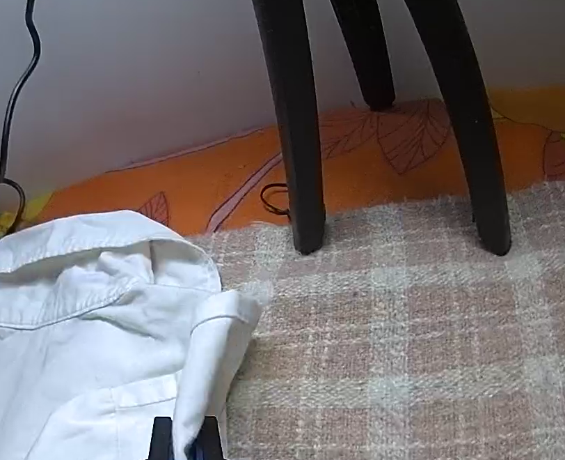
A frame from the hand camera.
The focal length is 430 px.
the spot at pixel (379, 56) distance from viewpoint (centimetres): 18.3
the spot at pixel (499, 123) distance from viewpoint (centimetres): 18.2
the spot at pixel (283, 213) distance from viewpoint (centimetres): 17.8
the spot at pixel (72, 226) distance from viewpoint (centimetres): 18.2
